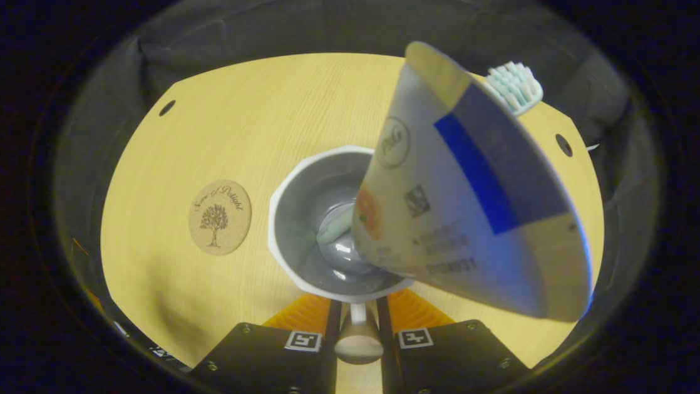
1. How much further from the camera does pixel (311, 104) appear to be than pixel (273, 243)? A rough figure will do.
about 5 inches
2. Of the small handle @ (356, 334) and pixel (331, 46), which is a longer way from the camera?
pixel (331, 46)
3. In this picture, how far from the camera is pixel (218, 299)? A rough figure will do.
about 6 inches
